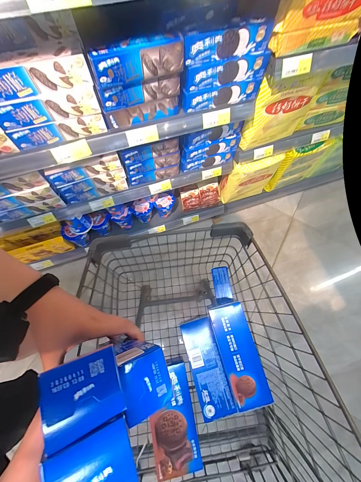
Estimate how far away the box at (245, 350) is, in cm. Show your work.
Edges: (222, 305), (257, 409)
Actual size: about 25.9 cm
Size in pixels = sqrt((257 - 222)^2 + (409 - 305)^2) = 110 px
Focal length: about 210 px
Distance = focal length * actual size / size in pixels = 210 * 25.9 / 110 = 49.4 cm
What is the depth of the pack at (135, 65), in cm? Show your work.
Edges: (92, 72), (183, 48)
Actual size: about 19.5 cm
Size in pixels = sqrt((183 - 92)^2 + (72 - 48)^2) = 94 px
Distance = focal length * actual size / size in pixels = 210 * 19.5 / 94 = 43.6 cm
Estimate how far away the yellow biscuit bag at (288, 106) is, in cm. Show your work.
Edges: (239, 147), (327, 72)
Actual size: about 38.8 cm
Size in pixels = sqrt((327 - 239)^2 + (147 - 72)^2) = 116 px
Distance = focal length * actual size / size in pixels = 210 * 38.8 / 116 = 70.2 cm
